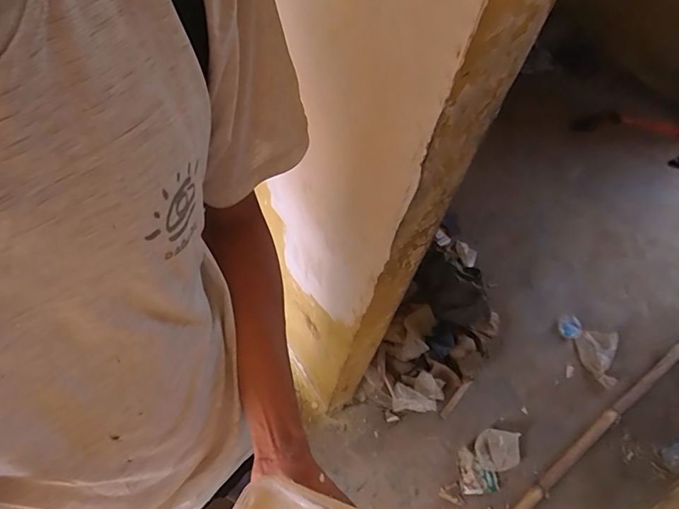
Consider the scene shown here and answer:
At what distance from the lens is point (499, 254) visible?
1.783 metres

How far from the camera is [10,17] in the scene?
15.4 cm

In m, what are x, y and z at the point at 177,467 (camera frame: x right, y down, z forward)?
(-0.151, 0.198, 0.379)

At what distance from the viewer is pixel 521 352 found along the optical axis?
1.559 metres

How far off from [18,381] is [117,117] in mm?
166

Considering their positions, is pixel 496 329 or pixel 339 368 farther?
pixel 496 329

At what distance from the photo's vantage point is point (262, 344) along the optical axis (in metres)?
0.434

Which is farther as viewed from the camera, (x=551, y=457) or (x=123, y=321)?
(x=551, y=457)

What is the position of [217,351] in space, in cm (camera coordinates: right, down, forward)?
(-11.8, 9.3, 40.4)

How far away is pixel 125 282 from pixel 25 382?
0.085m

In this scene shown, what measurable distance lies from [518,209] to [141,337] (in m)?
1.801

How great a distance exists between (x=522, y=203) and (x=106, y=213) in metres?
1.862

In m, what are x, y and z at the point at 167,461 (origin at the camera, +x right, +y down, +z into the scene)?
(-0.153, 0.184, 0.362)

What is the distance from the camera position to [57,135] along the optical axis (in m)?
0.182

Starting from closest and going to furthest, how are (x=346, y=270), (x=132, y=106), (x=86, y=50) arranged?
1. (x=86, y=50)
2. (x=132, y=106)
3. (x=346, y=270)

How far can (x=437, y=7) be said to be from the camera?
1.336 ft

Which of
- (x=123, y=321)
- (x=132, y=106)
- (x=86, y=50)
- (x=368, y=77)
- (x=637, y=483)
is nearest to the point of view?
(x=86, y=50)

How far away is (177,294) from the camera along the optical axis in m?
0.305

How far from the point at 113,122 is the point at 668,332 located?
1.862 m

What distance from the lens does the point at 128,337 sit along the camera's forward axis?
288 mm

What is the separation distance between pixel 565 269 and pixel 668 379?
483mm

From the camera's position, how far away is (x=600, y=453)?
1.379 m
